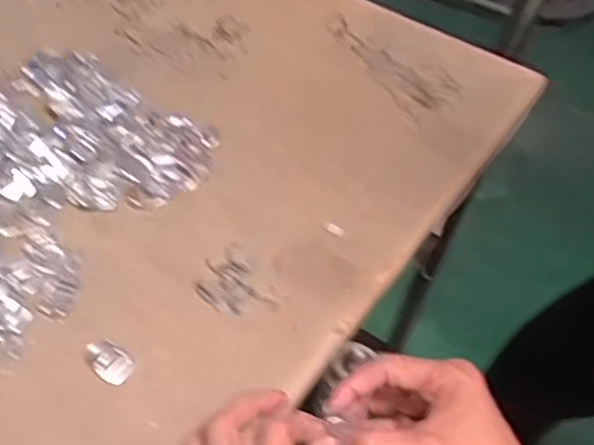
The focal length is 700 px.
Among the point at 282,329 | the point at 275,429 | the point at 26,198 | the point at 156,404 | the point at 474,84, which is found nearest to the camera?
the point at 275,429

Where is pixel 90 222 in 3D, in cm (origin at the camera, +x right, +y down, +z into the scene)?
(-19.6, 0.0, 64.8)

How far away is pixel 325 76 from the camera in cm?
81.9

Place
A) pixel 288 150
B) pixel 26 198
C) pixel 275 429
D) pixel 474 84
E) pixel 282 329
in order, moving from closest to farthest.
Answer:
pixel 275 429, pixel 282 329, pixel 26 198, pixel 288 150, pixel 474 84

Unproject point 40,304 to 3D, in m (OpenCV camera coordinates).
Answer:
(-0.224, 0.071, 0.584)

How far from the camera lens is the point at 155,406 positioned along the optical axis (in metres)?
0.535

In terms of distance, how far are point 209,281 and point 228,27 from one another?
37.2 centimetres

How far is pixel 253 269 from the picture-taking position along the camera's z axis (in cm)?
63.0

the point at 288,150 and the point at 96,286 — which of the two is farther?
the point at 288,150

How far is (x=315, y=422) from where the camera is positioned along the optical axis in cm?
35.9

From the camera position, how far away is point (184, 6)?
871mm

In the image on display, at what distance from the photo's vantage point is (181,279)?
2.017 ft

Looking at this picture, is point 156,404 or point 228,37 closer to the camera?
point 156,404

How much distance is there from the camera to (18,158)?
68.0 centimetres

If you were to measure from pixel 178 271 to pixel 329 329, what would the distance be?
144 millimetres

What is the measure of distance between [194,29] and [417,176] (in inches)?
12.86

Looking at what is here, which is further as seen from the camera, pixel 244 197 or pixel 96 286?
pixel 244 197

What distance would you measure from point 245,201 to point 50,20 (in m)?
0.376

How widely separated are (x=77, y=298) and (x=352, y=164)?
309mm

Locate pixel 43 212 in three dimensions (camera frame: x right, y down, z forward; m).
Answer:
(-0.243, -0.010, 0.651)

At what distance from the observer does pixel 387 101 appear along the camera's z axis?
805 mm

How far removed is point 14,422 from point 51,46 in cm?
47.4

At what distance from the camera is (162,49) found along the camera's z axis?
82.7 centimetres
